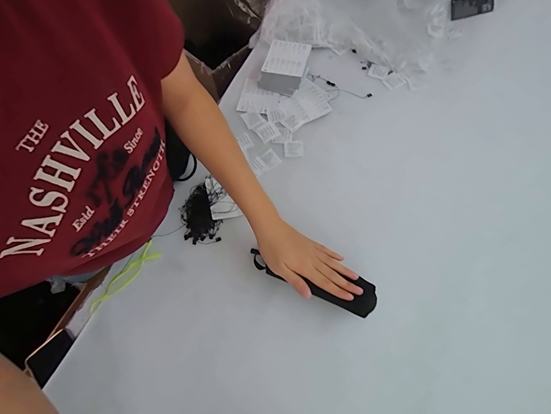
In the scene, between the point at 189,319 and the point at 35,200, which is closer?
the point at 35,200

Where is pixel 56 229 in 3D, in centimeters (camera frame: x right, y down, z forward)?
(-18.0, 1.8, 24.4)

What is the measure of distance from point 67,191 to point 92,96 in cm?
8.1

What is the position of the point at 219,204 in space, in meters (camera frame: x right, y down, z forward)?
(-0.108, -0.005, 0.571)

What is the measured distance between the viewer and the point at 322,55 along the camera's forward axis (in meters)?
0.710

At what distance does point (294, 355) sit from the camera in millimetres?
576

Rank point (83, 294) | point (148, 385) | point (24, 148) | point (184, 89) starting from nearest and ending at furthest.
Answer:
point (24, 148) → point (184, 89) → point (148, 385) → point (83, 294)

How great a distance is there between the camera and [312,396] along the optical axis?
541mm

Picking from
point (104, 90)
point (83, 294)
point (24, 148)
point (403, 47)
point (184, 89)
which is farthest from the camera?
point (403, 47)

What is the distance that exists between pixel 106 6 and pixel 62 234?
0.186 metres

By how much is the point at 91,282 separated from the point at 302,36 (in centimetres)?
68.9

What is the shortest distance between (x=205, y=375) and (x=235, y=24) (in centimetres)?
135.4

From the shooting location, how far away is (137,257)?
1.814 feet

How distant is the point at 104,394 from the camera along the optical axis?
1.485 ft

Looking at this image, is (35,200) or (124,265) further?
(124,265)

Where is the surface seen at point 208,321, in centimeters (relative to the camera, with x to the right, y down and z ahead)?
(-12.8, 21.8, 56.9)

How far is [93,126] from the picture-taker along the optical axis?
0.252 metres

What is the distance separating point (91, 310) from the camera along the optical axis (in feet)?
1.698

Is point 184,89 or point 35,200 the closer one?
point 35,200

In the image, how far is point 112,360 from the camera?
19.09 inches

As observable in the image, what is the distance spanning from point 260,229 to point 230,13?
1.254 m

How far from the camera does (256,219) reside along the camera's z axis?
43.6 centimetres

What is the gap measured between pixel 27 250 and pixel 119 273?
0.332 meters
